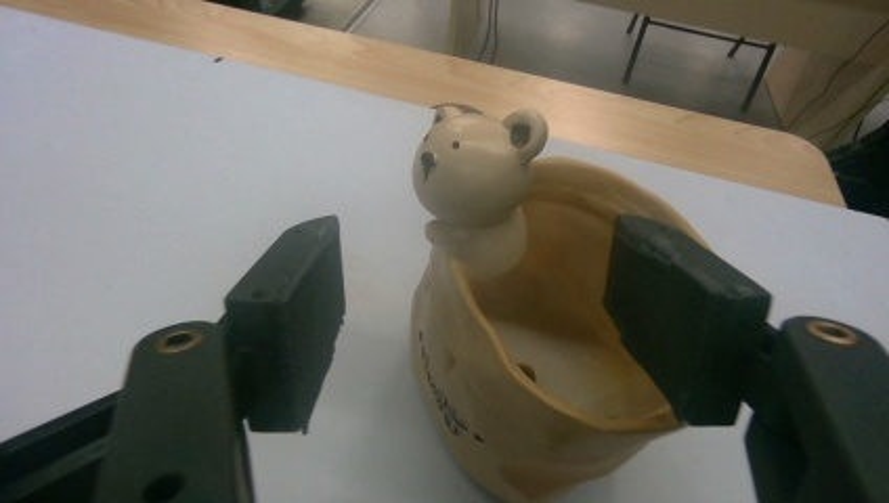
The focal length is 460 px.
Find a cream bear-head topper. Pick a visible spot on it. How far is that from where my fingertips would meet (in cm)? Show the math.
Where the fingertips would meet: pixel (480, 277), depth: about 11.2 cm
Cream bear-head topper: pixel (476, 151), depth: about 9.2 cm
Forward = object depth - fingertip depth = 9.2 - 11.2 = -2.0 cm
Right of the fingertips: about -0.2 cm
Down from the fingertips: about -2.7 cm
Straight-line distance = sqrt(forward^2 + right^2 + down^2) = sqrt((-2.0)^2 + (-0.2)^2 + (-2.7)^2) = 3.4 cm
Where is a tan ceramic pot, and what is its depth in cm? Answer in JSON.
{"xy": [548, 405], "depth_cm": 8.8}
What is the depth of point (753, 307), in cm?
6.9
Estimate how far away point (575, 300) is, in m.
0.170
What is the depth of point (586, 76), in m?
1.662
